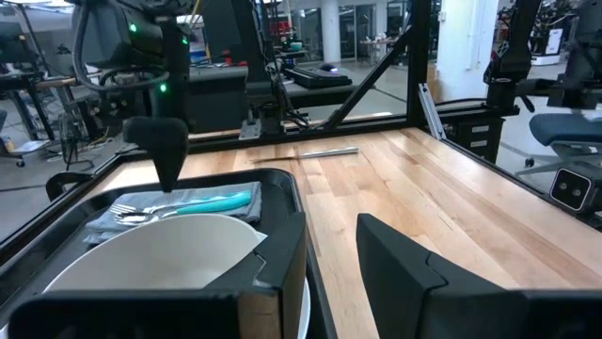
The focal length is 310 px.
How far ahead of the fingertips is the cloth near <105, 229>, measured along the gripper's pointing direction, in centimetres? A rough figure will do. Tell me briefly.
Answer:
28 cm more.
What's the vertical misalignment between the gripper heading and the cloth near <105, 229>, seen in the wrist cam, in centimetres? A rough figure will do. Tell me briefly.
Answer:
Roughly 17 cm down.
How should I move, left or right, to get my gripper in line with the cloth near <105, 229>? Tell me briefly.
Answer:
Going by the photo, left.
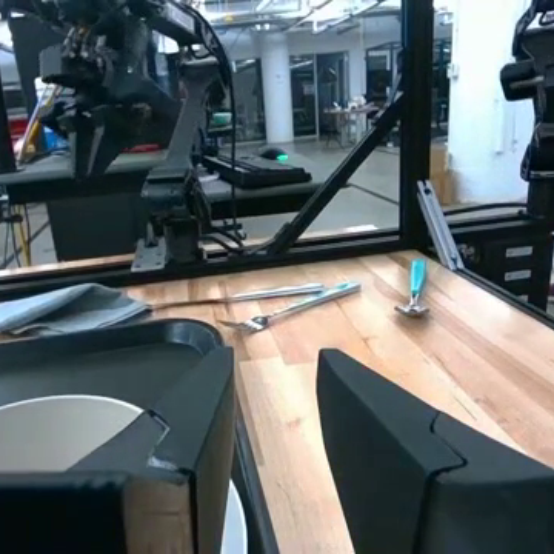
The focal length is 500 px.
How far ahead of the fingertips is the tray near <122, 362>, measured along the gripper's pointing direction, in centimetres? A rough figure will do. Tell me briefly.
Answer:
36 cm more.
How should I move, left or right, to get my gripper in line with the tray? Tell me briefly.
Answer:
Going by the photo, left.
